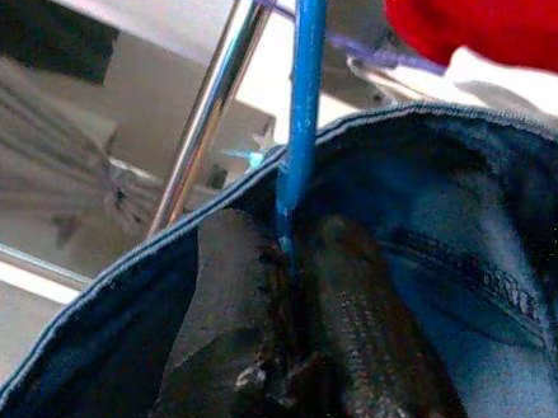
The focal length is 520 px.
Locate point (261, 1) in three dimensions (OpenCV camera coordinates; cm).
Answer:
(-1.2, -13.4, 32.4)

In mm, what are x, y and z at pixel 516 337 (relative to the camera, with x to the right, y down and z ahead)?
(73, 39, 166)

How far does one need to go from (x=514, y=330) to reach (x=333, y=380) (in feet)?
0.41

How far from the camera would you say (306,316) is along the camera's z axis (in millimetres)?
70

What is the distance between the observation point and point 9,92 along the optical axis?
106.9cm

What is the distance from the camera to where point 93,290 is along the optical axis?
0.11m

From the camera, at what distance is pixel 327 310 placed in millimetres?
68

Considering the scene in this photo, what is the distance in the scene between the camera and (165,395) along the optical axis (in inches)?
2.43

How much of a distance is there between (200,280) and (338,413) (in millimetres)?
26

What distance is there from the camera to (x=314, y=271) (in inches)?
2.97

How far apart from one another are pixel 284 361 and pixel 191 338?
12 mm

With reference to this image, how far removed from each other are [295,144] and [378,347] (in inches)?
1.52

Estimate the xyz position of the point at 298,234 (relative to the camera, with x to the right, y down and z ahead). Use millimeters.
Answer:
(3, 4, 87)

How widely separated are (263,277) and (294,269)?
1.0 centimetres

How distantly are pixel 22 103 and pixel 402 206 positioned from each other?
3.694ft

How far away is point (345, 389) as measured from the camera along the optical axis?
0.06 m

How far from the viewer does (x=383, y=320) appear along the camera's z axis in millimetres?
66

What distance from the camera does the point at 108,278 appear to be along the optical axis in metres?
0.11
